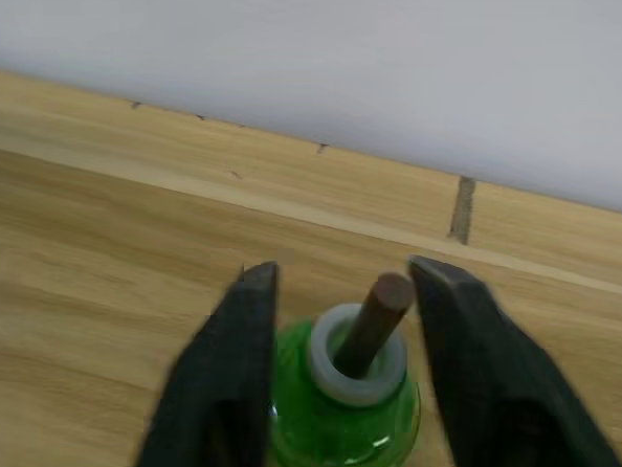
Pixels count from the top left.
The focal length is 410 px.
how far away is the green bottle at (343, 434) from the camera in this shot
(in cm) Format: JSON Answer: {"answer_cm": 8.7}
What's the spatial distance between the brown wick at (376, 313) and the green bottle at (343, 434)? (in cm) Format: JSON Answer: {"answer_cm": 3.1}
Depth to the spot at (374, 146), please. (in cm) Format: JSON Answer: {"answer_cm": 22.2}
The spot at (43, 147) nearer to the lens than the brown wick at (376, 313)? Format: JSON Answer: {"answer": false}
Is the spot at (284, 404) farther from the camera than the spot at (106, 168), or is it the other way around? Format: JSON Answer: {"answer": "spot at (106, 168)"}
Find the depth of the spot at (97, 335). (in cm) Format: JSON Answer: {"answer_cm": 12.8}
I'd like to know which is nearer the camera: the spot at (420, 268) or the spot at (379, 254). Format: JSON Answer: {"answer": "spot at (420, 268)"}
